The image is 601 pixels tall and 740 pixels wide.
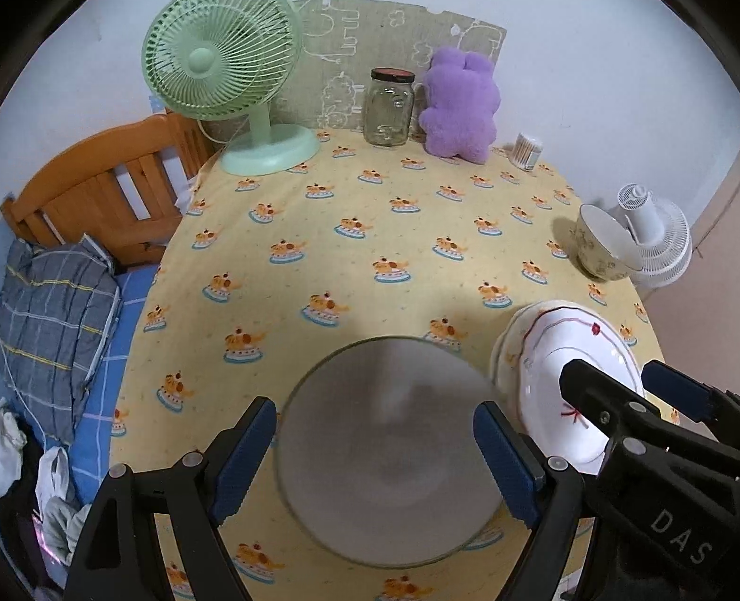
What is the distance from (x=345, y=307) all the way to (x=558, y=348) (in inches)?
8.20

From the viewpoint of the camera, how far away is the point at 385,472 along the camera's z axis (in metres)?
0.129

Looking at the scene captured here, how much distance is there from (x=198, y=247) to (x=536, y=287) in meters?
0.410

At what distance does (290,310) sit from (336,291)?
0.049 metres

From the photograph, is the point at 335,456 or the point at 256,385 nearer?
the point at 335,456

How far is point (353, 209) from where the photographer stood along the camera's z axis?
355 millimetres

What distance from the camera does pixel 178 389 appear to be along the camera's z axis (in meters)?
0.212

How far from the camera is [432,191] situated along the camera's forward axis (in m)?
0.392

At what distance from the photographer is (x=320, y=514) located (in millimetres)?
110

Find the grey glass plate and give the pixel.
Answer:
(389,453)

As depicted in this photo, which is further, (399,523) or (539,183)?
(539,183)

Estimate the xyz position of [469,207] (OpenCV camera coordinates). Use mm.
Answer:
(140, -134, 380)

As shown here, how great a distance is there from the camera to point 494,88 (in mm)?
371

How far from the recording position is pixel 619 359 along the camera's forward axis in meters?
0.212

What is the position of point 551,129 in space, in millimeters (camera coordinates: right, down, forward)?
(409, -401, 482)

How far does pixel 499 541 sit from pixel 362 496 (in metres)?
0.153

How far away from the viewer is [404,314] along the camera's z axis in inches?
10.77

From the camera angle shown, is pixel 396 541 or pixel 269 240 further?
pixel 269 240
